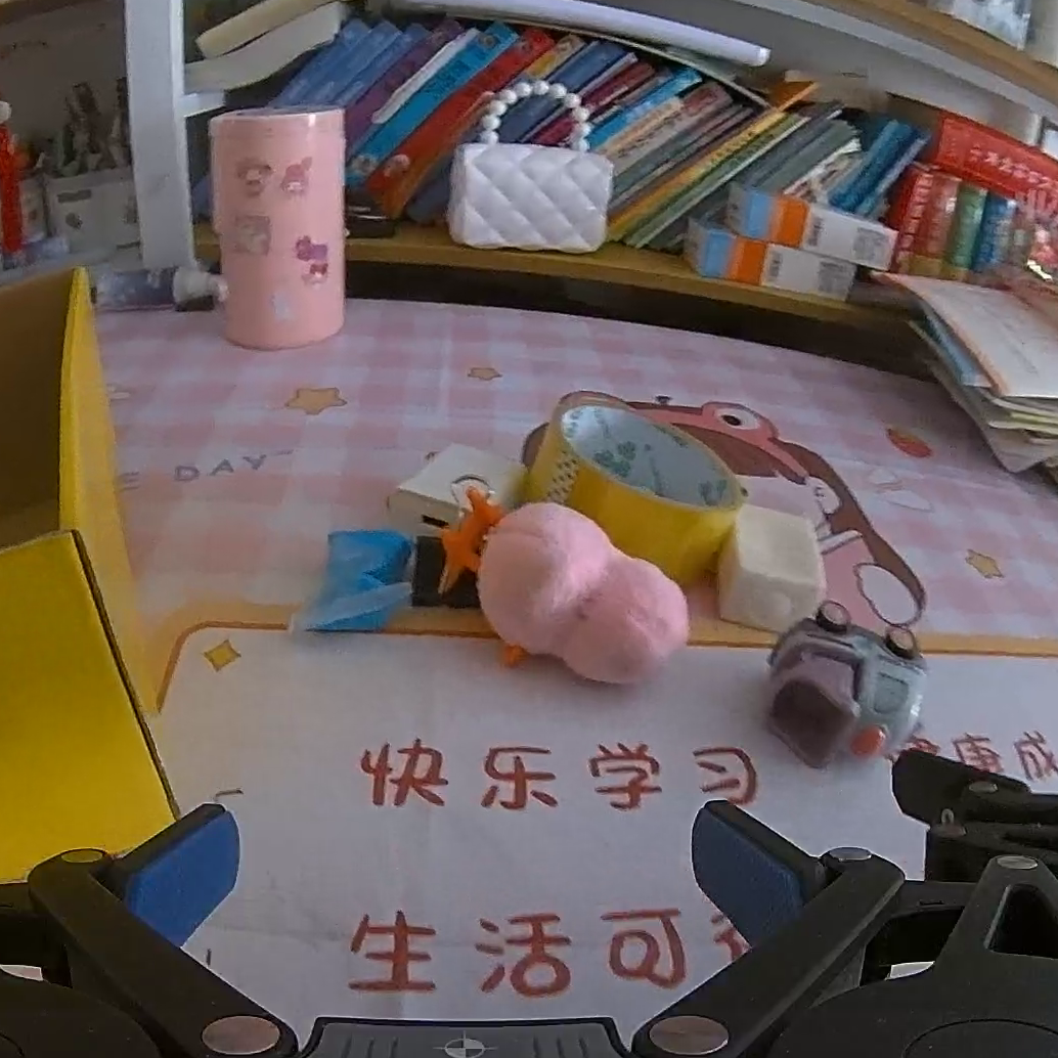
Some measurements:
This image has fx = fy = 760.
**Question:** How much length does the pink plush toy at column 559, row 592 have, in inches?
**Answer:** 2.9

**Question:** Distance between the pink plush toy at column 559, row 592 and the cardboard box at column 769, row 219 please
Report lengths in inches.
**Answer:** 19.1

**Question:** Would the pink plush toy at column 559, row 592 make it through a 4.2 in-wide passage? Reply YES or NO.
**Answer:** YES

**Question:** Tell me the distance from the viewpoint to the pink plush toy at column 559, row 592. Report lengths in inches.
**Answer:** 9.9

